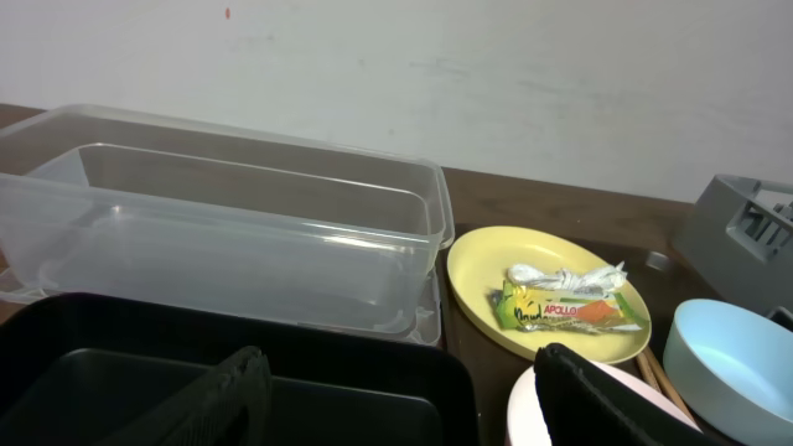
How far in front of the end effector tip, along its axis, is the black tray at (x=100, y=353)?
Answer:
12.3 cm
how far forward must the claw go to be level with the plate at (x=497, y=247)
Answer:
30.4 cm
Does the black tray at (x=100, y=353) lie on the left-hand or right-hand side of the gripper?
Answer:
left
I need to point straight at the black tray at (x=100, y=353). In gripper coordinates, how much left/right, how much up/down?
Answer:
left 19.2 cm / down 11.6 cm
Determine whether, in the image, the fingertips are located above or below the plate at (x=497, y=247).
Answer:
below
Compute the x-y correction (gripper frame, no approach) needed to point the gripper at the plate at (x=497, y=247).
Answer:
right 10.4 cm / down 13.9 cm
